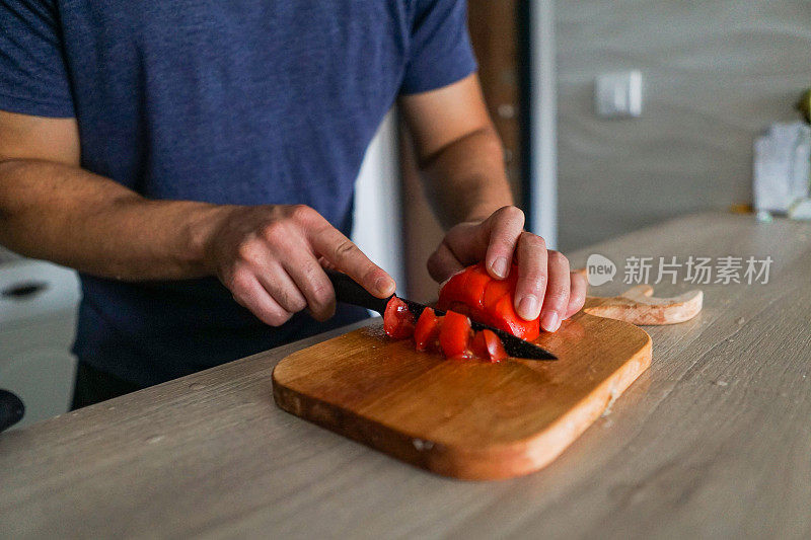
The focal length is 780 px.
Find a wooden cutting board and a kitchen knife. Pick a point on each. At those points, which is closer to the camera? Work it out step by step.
Wooden cutting board: at (464, 396), depth ≈ 53.4 cm
Kitchen knife: at (417, 308), depth ≈ 65.2 cm
Comparison: 53.4 < 65.2
Answer: wooden cutting board
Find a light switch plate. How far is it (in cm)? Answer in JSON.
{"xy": [618, 94], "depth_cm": 129.6}
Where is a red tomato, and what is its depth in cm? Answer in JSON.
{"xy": [487, 300], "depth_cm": 64.0}
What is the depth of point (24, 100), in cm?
71.7
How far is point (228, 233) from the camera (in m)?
0.652
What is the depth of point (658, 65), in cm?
124.6
